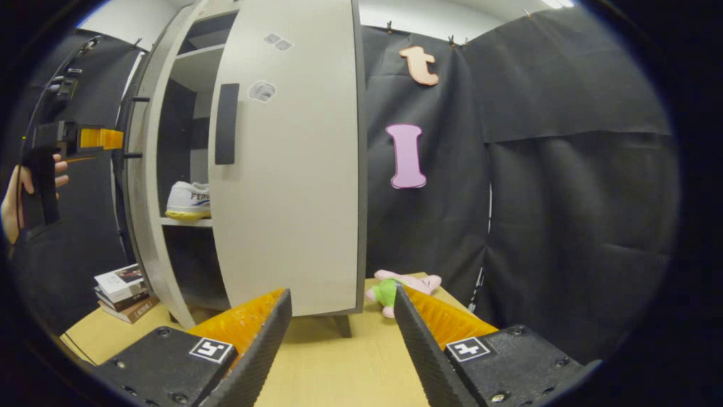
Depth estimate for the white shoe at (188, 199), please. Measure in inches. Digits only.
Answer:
12.6
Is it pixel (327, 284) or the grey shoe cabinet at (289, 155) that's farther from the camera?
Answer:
pixel (327, 284)
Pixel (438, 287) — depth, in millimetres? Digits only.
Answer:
798
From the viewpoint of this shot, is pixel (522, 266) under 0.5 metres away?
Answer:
no
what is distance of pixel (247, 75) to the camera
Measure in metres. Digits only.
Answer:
0.293
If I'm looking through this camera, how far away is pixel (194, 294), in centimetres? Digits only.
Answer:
38.2
